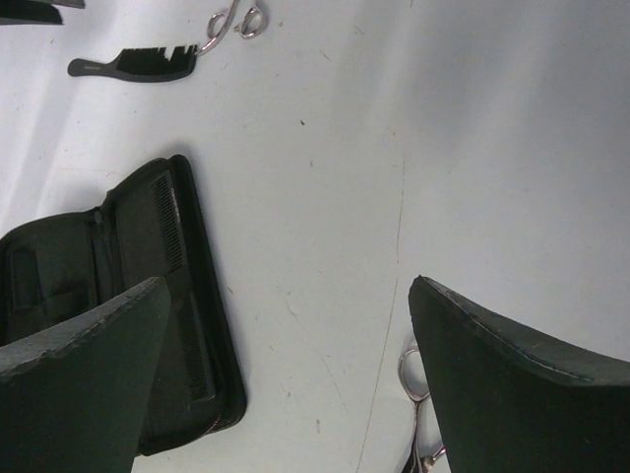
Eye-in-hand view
If I wanted my jaws lined up with the black comb at (140, 64), how far would I slide sideways?
0.150 m to the left.
Is the target, the scissors at (215, 36), left or right of where the fingers are?
From what I can see, left.
How far laterally do the gripper fingers have to travel to be aligned with the black case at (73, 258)?
It's 0.195 m to the left.
Looking down the gripper's axis, how far ahead of the tips is the black comb at (140, 64)?
I'd say 0.319 m.
